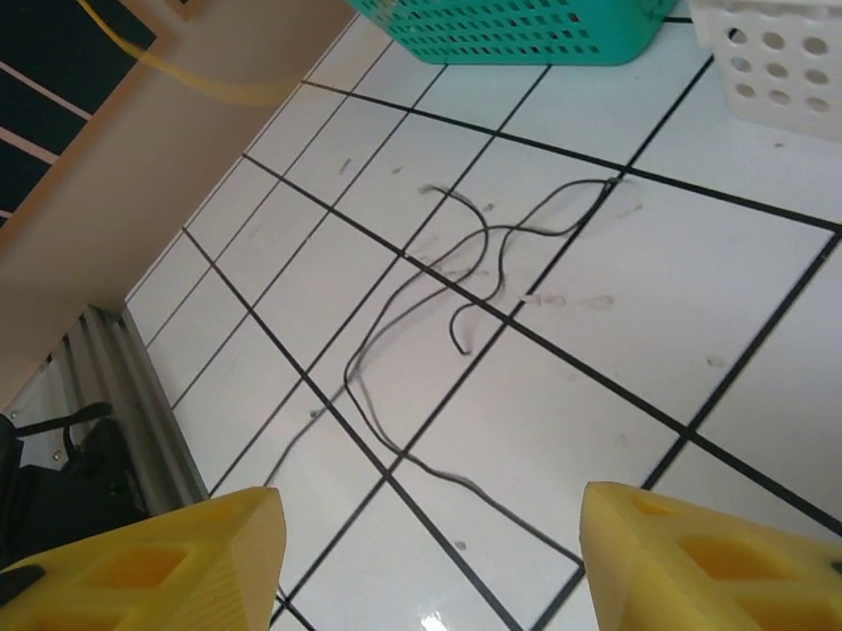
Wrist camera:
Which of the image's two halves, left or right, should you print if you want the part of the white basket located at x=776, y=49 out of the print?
Left.
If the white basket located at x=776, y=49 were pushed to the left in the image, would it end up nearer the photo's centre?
Yes.
